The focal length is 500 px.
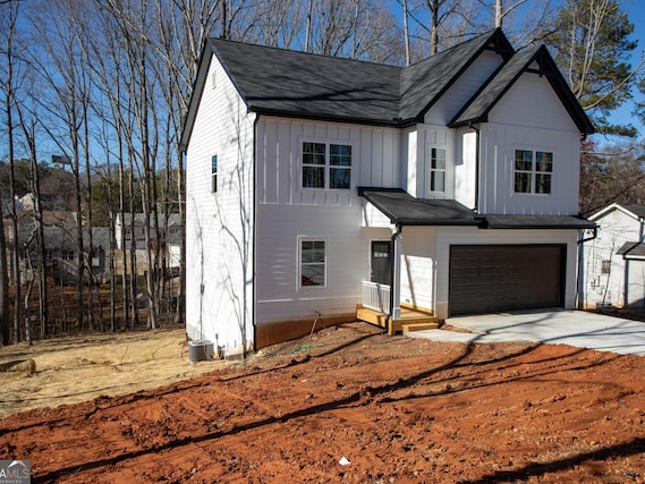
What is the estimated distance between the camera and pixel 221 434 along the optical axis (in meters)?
7.01

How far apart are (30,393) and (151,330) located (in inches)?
521

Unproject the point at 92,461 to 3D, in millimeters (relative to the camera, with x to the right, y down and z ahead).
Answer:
(-2995, 2862, 6486)

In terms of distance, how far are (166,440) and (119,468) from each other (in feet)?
3.02

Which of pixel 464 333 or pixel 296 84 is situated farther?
pixel 296 84

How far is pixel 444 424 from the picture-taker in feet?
21.9

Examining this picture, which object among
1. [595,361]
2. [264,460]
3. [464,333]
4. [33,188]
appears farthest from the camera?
[33,188]

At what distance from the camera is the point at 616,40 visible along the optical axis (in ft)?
104

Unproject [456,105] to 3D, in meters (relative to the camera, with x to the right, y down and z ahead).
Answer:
(4.03, -4.10, 15.05)

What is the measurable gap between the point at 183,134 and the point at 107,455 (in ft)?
50.6

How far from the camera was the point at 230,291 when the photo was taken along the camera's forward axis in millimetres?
14905

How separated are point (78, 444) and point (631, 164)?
44064 mm

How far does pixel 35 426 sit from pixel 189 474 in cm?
404

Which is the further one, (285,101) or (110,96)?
(110,96)

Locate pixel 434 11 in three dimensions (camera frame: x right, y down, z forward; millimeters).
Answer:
(6007, -12321, 26738)

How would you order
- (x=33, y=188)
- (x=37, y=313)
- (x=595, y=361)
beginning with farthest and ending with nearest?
(x=37, y=313)
(x=33, y=188)
(x=595, y=361)

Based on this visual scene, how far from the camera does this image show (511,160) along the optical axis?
14839 mm

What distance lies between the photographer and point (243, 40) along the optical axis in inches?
1088

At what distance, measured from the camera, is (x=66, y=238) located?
150 ft

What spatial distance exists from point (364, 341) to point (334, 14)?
24.0m

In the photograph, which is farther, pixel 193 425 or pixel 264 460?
pixel 193 425

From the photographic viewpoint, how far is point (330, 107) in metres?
14.3

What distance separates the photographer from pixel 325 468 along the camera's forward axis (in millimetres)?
5653
